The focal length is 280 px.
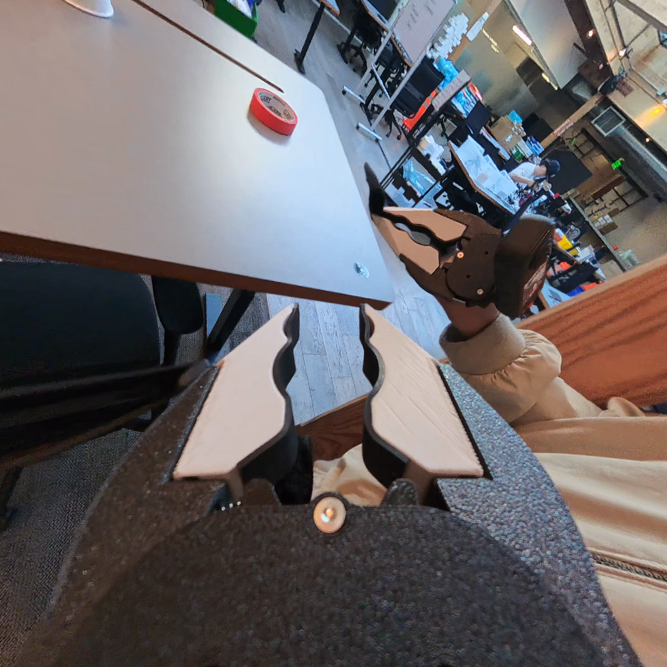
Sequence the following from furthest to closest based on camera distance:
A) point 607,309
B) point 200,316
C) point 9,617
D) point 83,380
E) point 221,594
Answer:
point 9,617, point 200,316, point 607,309, point 83,380, point 221,594

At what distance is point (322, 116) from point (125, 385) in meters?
0.81

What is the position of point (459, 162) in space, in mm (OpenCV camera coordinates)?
(1297, -1762, 2875)

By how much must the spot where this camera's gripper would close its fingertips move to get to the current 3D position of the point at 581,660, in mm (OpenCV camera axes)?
(33, 58, -116)

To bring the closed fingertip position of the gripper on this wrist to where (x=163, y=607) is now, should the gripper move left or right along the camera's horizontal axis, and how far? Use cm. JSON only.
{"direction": "left", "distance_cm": 2.5}

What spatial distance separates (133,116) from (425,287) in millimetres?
459

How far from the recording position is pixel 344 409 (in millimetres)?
892

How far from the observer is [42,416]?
0.26m

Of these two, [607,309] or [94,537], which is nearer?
[94,537]

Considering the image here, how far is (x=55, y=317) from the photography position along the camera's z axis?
0.66 m

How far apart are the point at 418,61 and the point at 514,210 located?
208.9 centimetres

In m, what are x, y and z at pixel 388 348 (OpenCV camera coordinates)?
(0.020, 0.005, 0.101)

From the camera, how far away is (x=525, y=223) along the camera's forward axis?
201 millimetres

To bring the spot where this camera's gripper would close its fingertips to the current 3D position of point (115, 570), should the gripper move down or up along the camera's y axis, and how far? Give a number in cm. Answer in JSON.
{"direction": "down", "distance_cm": 5.5}

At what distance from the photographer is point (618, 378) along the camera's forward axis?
0.40m

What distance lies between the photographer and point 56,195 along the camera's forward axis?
0.28m

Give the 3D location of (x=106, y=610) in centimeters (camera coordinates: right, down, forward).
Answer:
(-3.3, 4.0, 4.1)

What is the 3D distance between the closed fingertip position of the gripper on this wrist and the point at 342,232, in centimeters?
43.5

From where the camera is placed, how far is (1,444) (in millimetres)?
254

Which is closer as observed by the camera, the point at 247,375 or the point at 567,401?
the point at 247,375

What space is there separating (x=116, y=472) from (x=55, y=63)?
56.3cm

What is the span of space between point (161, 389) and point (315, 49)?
6206 mm

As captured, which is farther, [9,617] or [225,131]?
[9,617]

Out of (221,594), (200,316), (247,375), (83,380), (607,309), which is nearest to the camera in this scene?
(221,594)

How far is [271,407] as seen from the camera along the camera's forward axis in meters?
0.08

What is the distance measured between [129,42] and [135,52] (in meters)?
0.02

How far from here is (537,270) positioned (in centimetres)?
21.7
